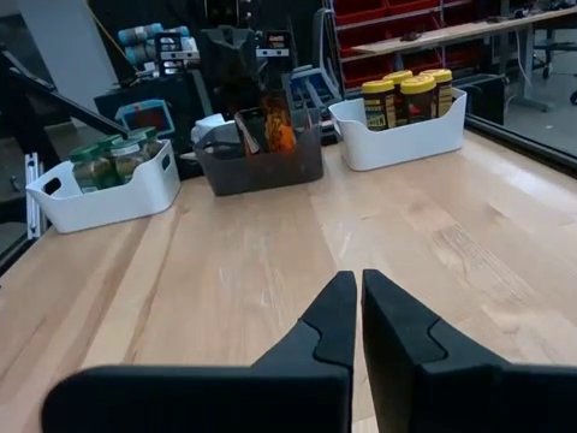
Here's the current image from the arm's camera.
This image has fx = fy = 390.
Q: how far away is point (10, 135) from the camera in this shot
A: ~67.6cm
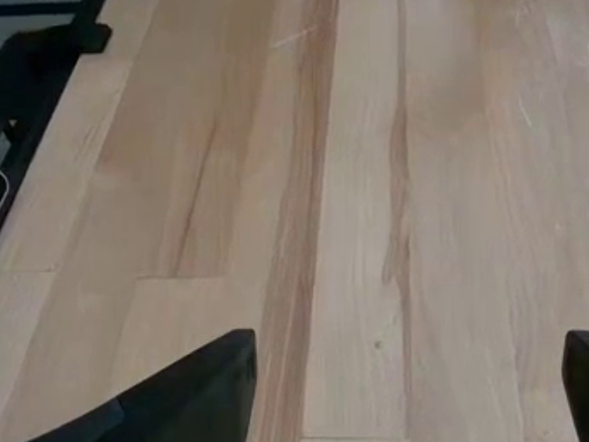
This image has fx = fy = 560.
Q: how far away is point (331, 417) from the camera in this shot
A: ~23.6cm
